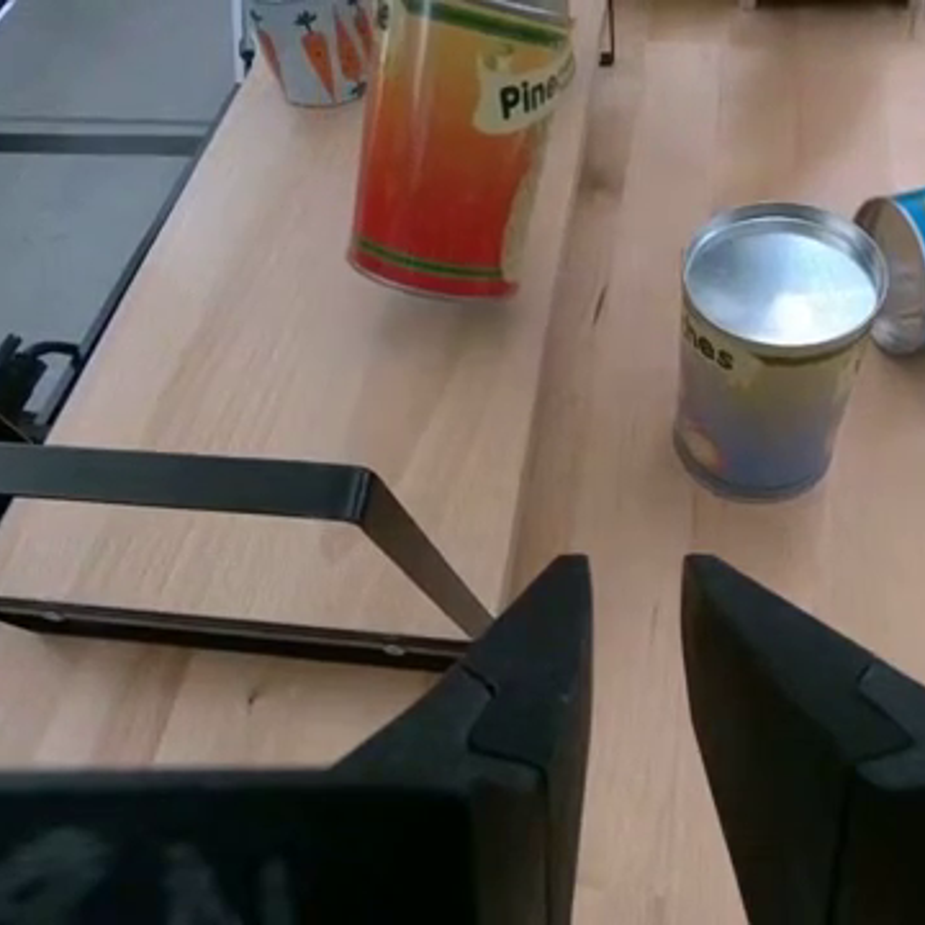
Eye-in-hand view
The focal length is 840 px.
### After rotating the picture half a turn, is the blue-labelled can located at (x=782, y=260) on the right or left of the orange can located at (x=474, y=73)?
left

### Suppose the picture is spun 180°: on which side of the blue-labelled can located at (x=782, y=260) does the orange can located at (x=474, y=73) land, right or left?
right

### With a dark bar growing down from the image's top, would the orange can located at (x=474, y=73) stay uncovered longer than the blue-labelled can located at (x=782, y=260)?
no

